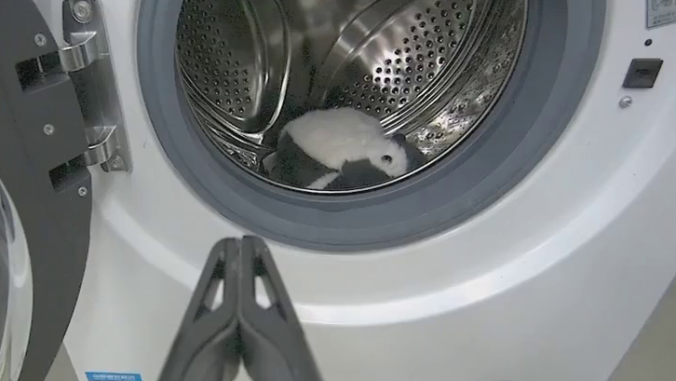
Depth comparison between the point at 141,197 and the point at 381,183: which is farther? The point at 381,183.
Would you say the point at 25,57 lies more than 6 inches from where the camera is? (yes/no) yes
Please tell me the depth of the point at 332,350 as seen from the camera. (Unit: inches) Roughly 19.2 inches from the viewpoint.
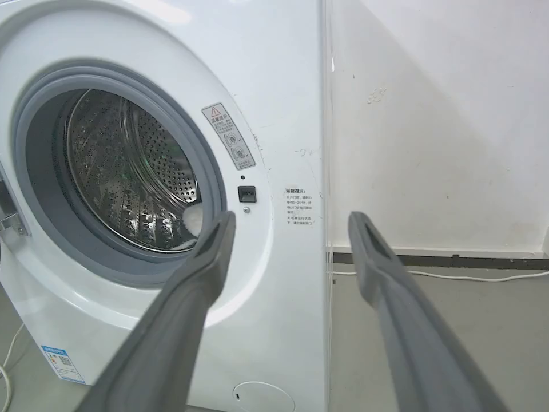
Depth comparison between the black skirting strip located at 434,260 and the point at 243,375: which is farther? The black skirting strip located at 434,260.
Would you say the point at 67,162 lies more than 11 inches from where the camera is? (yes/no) yes
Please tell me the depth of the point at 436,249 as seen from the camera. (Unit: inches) Roughly 34.3 inches from the viewpoint.
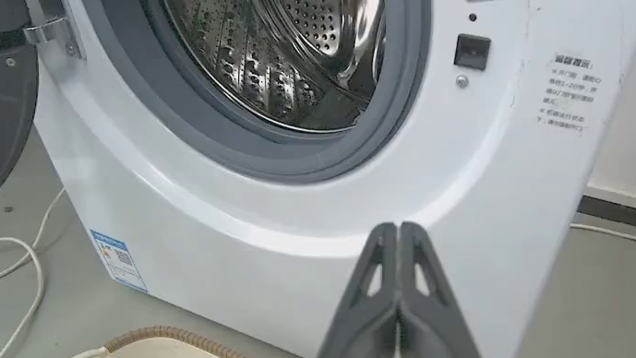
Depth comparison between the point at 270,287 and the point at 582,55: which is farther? The point at 270,287.
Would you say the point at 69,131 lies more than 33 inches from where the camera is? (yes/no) no
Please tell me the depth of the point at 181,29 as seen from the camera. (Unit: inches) Roughly 21.6 inches from the viewpoint.
